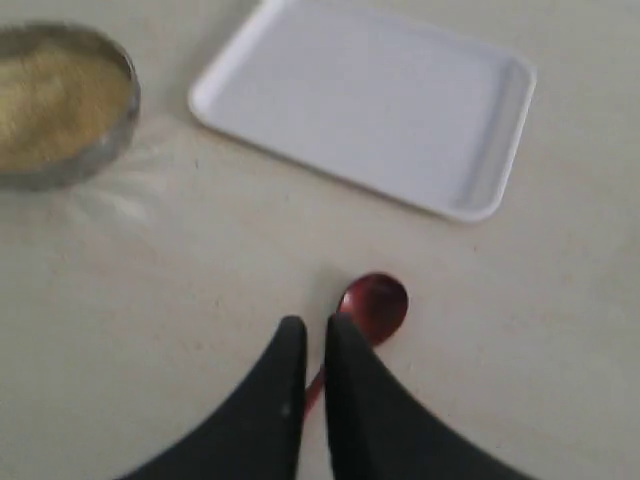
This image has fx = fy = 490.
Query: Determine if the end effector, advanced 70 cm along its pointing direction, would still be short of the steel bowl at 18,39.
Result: no
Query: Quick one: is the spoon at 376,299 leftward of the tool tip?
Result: no
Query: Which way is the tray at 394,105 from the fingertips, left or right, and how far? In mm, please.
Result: 71 right
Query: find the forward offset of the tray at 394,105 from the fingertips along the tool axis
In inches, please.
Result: 13.3
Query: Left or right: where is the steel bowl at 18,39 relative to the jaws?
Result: left
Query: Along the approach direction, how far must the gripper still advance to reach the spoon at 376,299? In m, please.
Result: 0.187
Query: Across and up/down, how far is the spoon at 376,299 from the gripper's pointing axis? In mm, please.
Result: 42 right / 92 down
